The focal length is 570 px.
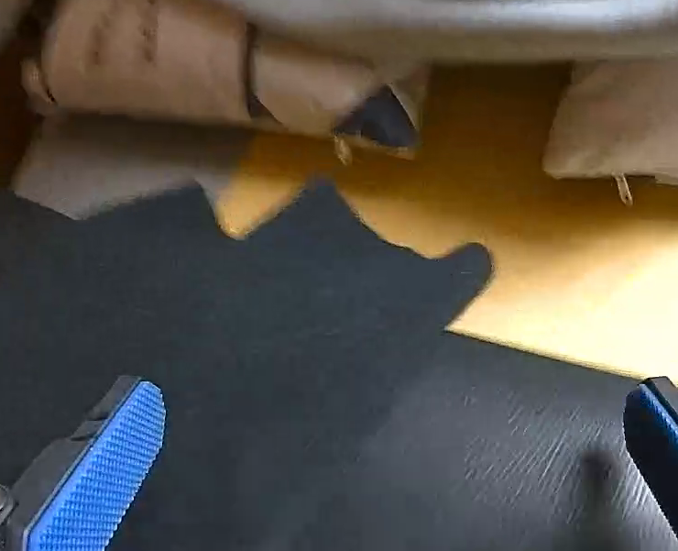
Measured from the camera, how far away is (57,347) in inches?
9.40

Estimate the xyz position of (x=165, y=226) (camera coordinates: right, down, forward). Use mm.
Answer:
(-82, -21, 257)

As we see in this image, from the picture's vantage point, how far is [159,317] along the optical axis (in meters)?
0.224

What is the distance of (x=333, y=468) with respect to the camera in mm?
161

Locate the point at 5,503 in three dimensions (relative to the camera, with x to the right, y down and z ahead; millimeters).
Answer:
(-53, 38, 73)

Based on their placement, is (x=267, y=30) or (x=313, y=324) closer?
(x=313, y=324)

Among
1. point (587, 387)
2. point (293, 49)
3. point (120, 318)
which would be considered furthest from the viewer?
point (293, 49)

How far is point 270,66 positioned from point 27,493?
363 mm

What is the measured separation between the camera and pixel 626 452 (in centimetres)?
13.0

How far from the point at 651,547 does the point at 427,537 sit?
5.8cm

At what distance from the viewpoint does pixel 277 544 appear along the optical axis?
15.6cm

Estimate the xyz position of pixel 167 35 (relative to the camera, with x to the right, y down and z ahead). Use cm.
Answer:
(-15.3, -20.2, 44.0)

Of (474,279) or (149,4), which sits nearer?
(474,279)

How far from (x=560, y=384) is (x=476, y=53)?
0.223 meters

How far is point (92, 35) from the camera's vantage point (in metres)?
0.502

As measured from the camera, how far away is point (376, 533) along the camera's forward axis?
0.473 feet

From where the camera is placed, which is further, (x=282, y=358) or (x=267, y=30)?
(x=267, y=30)

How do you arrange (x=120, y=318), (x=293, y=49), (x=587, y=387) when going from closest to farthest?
1. (x=587, y=387)
2. (x=120, y=318)
3. (x=293, y=49)

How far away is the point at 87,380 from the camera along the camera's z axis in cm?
22.2

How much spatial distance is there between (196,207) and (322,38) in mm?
171

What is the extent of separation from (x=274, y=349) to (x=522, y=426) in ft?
0.290

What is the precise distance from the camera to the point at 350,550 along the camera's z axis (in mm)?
145

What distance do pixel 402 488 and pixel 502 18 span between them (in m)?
0.246
